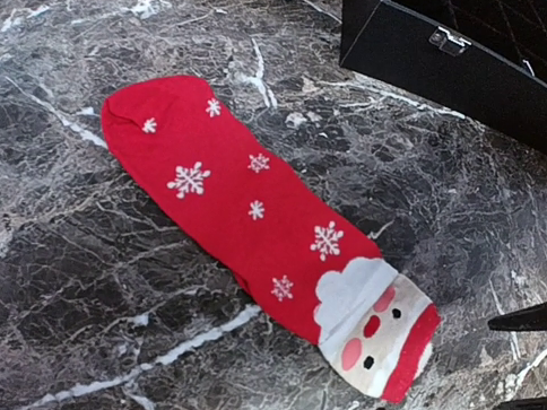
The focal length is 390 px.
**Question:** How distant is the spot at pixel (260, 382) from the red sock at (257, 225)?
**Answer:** 8.9 centimetres

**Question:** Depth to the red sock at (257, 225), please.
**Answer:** 22.4 centimetres

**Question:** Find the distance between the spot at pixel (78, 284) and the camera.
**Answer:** 19.3 centimetres

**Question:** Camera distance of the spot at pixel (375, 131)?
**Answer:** 28.9 centimetres

